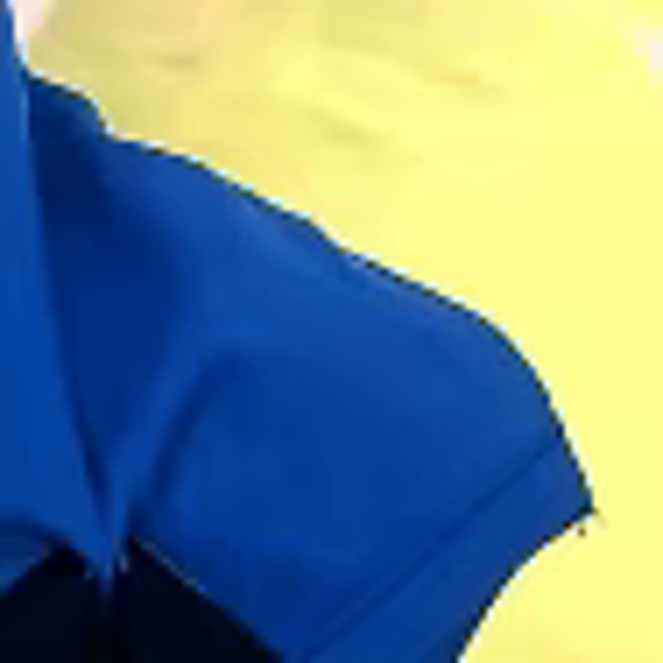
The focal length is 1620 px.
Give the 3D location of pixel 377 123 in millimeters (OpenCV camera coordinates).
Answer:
(12, -59, 469)

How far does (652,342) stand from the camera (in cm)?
43.8

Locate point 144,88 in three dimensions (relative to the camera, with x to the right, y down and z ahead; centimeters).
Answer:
(-5.6, -7.4, 48.9)

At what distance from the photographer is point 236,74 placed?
18.99 inches

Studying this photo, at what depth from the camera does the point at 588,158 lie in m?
0.451

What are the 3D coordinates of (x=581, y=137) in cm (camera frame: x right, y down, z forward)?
(6.6, -5.2, 45.2)

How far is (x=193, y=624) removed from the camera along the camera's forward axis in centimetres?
13.7

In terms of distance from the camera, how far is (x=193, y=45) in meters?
0.488

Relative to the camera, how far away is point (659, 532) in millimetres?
430

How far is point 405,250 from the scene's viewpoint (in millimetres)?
460

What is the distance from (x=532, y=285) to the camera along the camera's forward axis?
1.475 feet

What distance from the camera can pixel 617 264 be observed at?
444 millimetres
